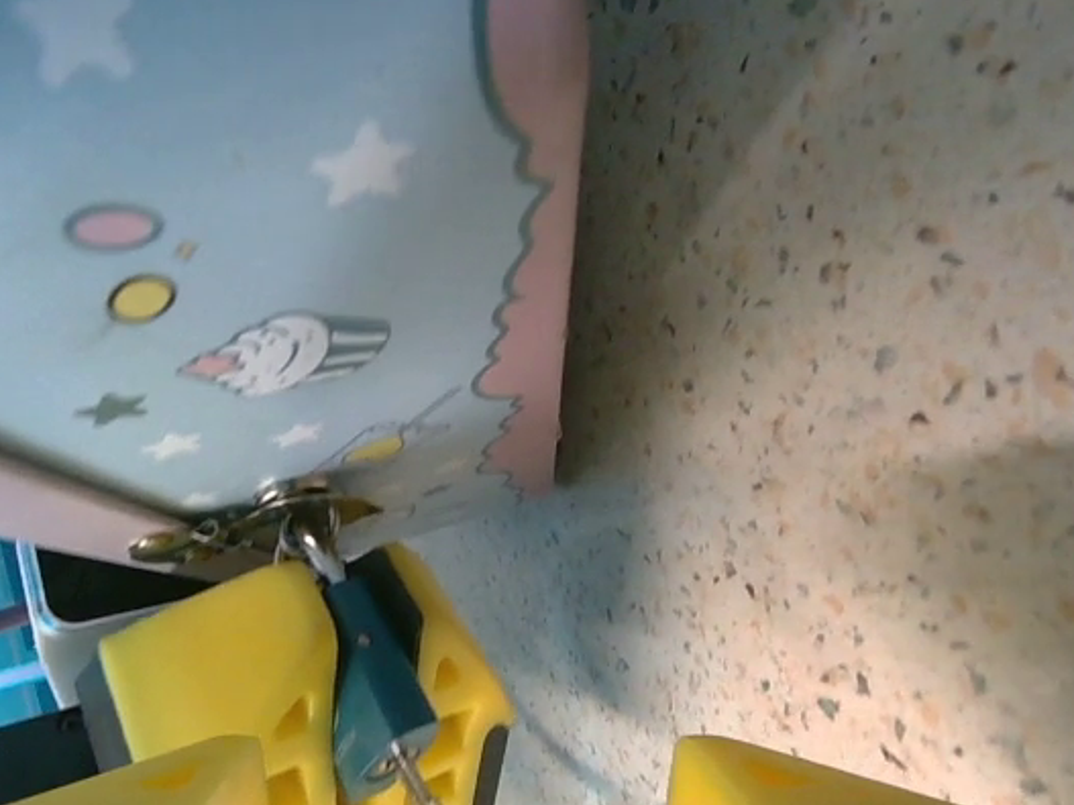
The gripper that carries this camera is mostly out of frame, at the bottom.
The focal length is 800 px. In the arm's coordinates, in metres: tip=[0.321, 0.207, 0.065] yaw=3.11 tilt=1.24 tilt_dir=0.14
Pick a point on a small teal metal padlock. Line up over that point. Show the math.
Small teal metal padlock: pixel (373, 700)
Where the gripper would land: (865, 649)
Gap right in the picture ≈ -0.016 m
Gap up in the picture ≈ -0.003 m
Picture right, in the arm's axes = (cos(yaw), sin(yaw)) = (cos(3.11), sin(3.11)) = (-1.000, 0.032)
Picture up, in the arm's axes = (-sin(yaw), cos(yaw)) = (-0.032, -1.000)
Move = gap right × picture right + gap up × picture up = -0.016 × (-1.000, 0.032) + (-0.003) × (-0.032, -1.000) = (0.016, 0.002) m
Goal = tip + move = (0.321, 0.207) + (0.016, 0.002) = (0.337, 0.209) m
Distance to move = √(0.016² + 0.002²) = 0.016 m
Already lined up (within 0.02 m)? 0.016 < 0.02, so yes
